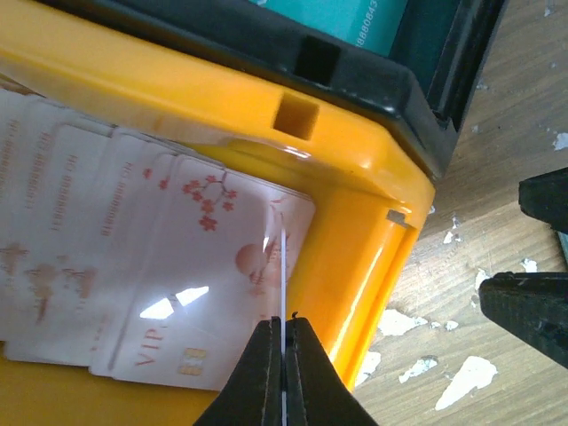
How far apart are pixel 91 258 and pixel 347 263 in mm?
89

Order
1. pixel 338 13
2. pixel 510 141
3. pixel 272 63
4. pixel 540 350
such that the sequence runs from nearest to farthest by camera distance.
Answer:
pixel 272 63 < pixel 540 350 < pixel 338 13 < pixel 510 141

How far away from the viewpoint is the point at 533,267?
0.16 meters

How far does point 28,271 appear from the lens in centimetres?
12.0

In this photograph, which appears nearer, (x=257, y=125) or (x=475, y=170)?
(x=257, y=125)

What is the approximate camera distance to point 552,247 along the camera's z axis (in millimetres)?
159

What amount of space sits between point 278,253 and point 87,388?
0.08 m

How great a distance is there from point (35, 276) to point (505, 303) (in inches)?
5.90

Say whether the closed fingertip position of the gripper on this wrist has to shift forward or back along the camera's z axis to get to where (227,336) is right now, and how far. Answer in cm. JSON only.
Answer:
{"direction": "forward", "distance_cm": 4.0}

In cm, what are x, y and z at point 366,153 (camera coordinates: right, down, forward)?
(1.6, -1.2, 6.8)

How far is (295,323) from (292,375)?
20 mm

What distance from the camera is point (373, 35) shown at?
0.12 metres

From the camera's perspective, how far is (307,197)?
0.13 meters

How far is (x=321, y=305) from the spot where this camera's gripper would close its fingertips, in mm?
22

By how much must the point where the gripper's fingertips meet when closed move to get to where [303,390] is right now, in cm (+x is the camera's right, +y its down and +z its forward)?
(0.3, -0.4, -3.6)

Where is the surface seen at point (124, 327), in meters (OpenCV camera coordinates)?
(-0.058, 0.041, 0.128)

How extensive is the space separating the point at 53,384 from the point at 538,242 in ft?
0.68

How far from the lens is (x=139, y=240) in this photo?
0.12 meters

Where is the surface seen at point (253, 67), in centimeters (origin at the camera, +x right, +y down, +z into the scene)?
(-0.5, -2.6, 6.1)

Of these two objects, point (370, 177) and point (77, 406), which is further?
point (77, 406)

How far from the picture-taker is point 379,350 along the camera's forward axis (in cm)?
15.8

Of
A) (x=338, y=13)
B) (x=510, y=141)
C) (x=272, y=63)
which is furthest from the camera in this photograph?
(x=510, y=141)

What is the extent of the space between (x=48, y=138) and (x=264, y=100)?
0.09 metres

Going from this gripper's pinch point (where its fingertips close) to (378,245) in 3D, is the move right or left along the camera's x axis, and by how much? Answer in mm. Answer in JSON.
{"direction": "right", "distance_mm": 27}

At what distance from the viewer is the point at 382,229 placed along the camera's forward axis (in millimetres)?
101

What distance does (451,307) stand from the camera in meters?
0.16

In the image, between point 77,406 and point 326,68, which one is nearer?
point 326,68
